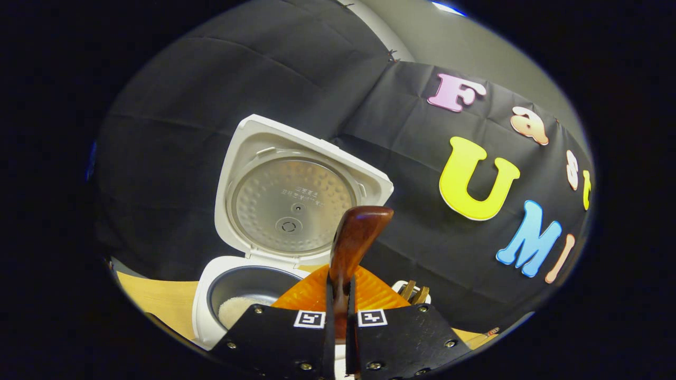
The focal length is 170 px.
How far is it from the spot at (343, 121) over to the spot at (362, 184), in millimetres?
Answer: Approximately 642 mm.
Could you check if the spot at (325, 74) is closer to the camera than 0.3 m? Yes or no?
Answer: no
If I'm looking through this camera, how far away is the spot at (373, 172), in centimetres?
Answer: 22.0 cm or so.
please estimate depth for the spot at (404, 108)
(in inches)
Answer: Roughly 24.9 in.
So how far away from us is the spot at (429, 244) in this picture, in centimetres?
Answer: 55.0 cm.
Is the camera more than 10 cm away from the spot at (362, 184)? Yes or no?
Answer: yes
